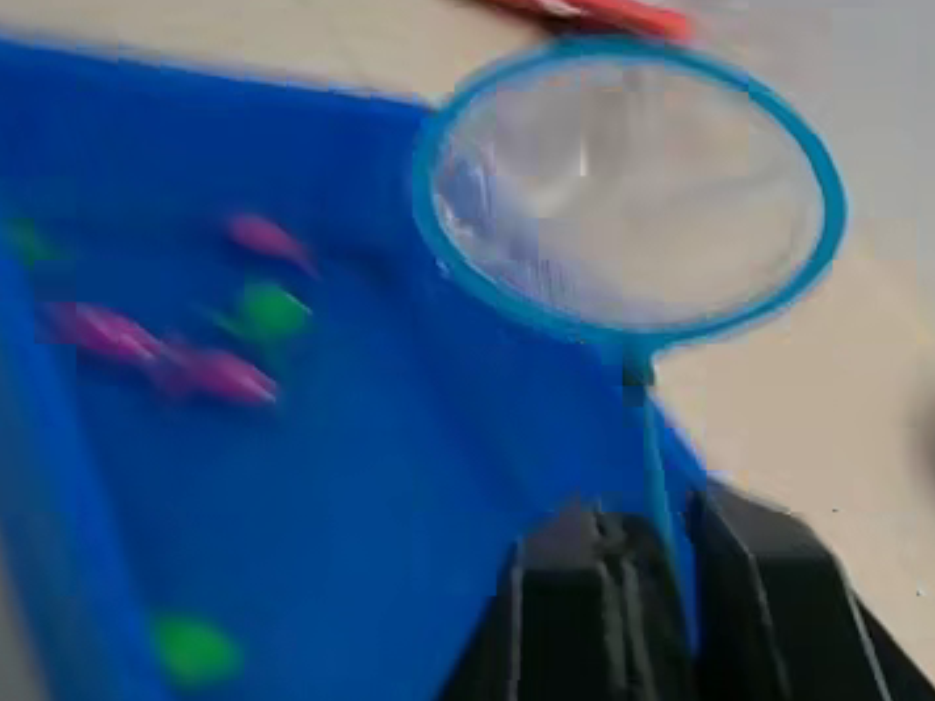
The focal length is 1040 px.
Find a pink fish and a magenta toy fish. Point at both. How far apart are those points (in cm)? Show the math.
Pink fish: pixel (250, 232), depth ≈ 37.6 cm
Magenta toy fish: pixel (98, 332), depth ≈ 31.1 cm
Gap in the image plane ≈ 5.1 cm
Depth gap = 37.6 - 31.1 = 6.5 cm
Distance = sqrt(gap in the image plane^2 + depth gap^2) = sqrt(5.1^2 + 6.5^2) = 8.3 cm
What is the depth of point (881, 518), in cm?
50.6
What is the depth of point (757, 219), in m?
0.183
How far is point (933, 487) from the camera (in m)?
0.546
